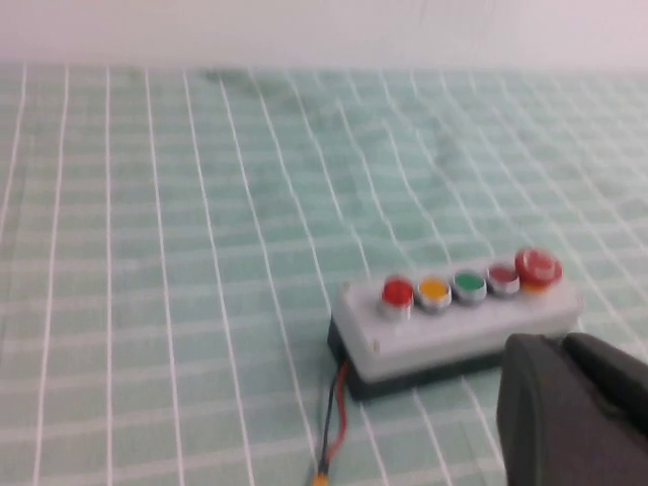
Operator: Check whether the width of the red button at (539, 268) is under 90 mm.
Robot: yes
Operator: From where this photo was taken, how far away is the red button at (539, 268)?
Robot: 50 cm
